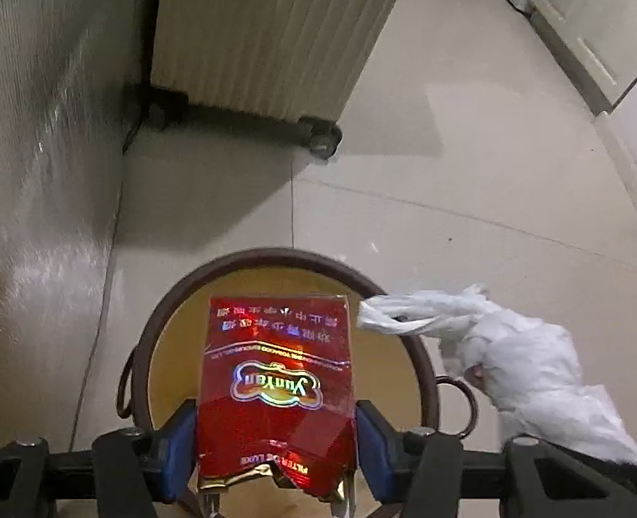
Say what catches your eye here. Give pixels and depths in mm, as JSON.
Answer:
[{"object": "round bin", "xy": [176, 307], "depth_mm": 351}, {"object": "red foil cigarette pack", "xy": [277, 377], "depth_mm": 143}]

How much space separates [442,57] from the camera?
4.364 feet

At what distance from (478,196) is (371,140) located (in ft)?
0.848

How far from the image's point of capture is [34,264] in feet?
0.950

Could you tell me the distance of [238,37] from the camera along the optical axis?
0.667m

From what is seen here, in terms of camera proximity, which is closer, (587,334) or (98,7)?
(98,7)

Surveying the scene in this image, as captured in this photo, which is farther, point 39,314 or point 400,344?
point 400,344

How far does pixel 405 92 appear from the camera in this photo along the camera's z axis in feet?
3.686

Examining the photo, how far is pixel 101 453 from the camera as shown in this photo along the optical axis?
0.085 metres

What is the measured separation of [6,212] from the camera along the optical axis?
22.4 centimetres

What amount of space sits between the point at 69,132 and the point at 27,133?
0.104 m

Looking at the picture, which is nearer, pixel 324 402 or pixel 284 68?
pixel 324 402

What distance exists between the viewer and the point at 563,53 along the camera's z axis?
1727mm

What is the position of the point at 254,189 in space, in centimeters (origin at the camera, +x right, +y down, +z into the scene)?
(-10.5, -11.6, 78.0)

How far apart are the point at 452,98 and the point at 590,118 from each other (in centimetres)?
77.3

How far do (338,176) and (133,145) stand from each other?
0.368 metres

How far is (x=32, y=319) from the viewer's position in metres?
0.298

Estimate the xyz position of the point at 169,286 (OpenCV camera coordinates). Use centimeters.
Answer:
(-20.5, 3.6, 63.5)
